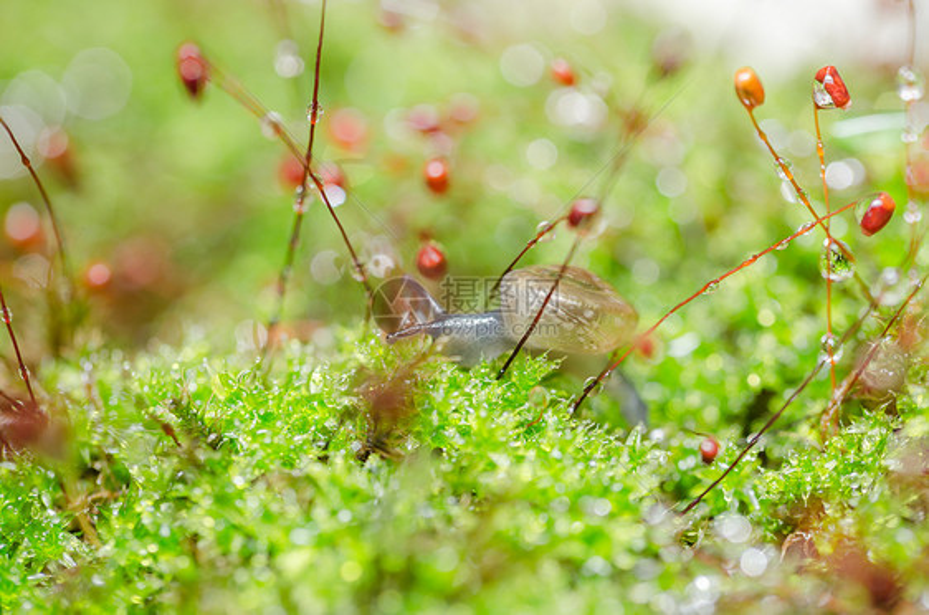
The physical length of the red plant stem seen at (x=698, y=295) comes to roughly 18mm.
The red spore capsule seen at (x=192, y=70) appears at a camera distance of 69mm.
